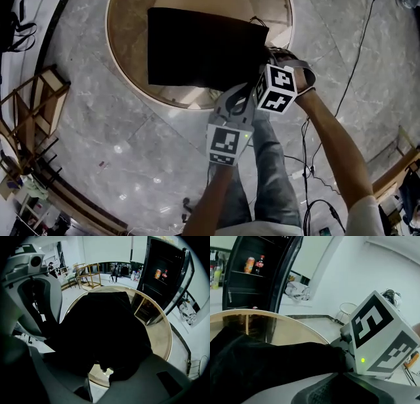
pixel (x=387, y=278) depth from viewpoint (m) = 1.59
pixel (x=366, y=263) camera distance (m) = 1.86
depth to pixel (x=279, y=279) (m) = 0.65
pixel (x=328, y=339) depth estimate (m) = 1.39
